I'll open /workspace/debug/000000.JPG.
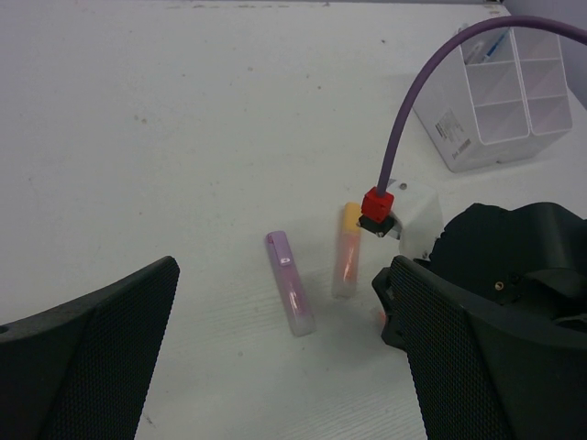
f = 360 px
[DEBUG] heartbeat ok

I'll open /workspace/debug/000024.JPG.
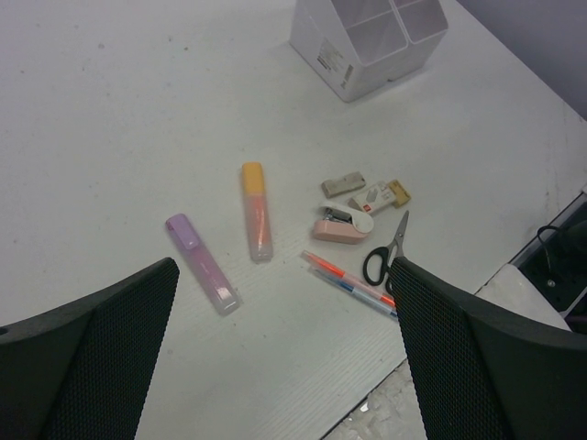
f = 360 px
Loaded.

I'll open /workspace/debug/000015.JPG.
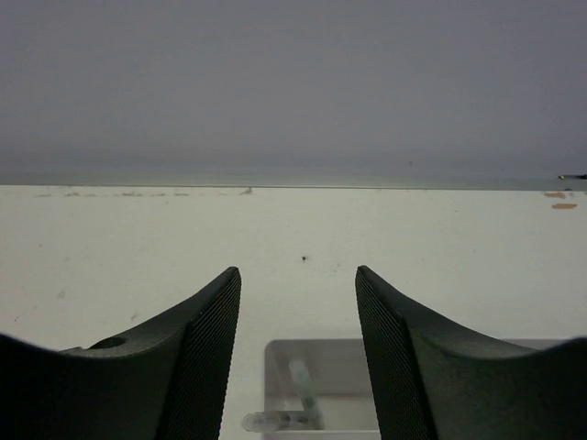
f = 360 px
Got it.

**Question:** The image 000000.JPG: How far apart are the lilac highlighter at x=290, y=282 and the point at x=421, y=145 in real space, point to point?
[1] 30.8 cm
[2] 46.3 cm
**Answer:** [1]

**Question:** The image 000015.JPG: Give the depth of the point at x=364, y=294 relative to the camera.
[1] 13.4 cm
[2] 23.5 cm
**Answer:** [1]

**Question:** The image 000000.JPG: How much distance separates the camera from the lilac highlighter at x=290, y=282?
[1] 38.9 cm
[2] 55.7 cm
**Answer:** [1]

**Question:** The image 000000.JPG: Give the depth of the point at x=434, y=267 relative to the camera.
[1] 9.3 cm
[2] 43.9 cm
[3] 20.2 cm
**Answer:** [3]

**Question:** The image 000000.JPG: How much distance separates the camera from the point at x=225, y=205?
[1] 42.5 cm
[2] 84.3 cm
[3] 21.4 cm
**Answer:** [1]

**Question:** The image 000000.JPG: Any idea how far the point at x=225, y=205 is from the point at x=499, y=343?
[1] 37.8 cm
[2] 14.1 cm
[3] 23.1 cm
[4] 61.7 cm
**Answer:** [1]

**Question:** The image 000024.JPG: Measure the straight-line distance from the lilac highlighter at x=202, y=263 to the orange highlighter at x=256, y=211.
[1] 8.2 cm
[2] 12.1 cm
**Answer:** [1]

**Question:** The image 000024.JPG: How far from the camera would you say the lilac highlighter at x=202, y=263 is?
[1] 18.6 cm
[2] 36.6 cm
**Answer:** [2]

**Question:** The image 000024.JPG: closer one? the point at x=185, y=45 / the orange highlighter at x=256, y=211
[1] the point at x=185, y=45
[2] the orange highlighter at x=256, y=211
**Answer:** [2]

